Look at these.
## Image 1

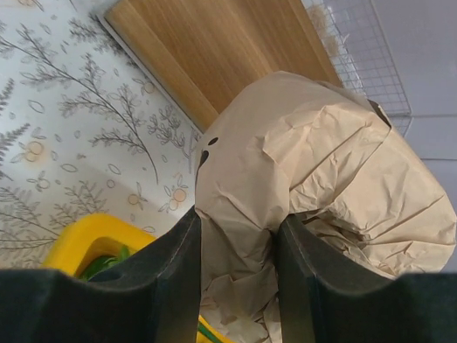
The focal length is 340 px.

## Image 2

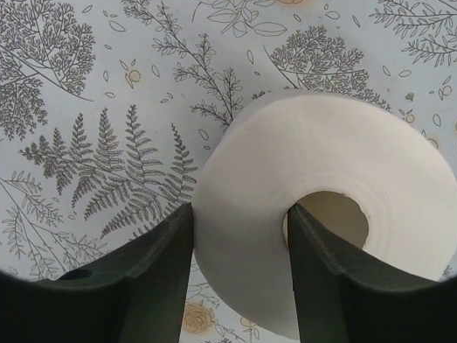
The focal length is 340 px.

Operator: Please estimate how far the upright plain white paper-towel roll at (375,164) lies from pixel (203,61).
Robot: about 13.6cm
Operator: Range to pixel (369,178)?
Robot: about 12.9cm
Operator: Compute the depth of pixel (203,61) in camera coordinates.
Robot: about 22.1cm
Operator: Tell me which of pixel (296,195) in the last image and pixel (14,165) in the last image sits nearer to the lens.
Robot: pixel (296,195) in the last image
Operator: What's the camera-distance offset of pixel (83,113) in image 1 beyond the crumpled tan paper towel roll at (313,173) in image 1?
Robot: about 12.8cm
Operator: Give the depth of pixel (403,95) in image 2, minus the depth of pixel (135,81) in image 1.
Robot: -5.0cm
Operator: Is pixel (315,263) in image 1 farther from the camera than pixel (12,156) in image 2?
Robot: nope
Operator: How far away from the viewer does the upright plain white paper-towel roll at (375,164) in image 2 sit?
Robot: about 12.8cm
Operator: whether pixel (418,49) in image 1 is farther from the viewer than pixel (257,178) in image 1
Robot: yep
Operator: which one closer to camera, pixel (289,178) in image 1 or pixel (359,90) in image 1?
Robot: pixel (289,178) in image 1
